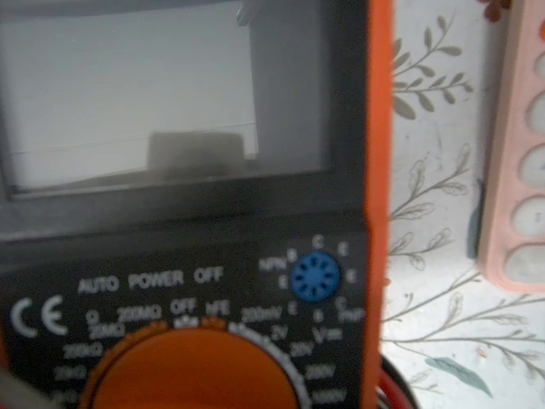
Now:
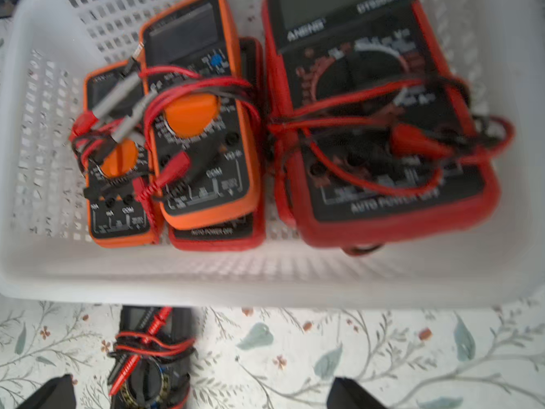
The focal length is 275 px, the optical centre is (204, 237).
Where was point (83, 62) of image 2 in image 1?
out of view
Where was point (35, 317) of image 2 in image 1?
out of view
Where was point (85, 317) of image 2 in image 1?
out of view
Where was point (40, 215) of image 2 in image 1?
out of view
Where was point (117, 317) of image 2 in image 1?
out of view
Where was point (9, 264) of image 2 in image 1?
out of view
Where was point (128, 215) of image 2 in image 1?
out of view
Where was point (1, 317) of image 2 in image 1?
out of view
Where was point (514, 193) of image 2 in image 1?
out of view
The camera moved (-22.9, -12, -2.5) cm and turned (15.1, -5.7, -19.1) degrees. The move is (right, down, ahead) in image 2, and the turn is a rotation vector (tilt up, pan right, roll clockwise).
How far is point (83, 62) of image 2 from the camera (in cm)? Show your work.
In image 1: out of view, so can't triangulate
Depth ≈ 30.3 cm
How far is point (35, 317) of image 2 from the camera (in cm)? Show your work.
In image 1: out of view, so can't triangulate
Depth ≈ 32.9 cm
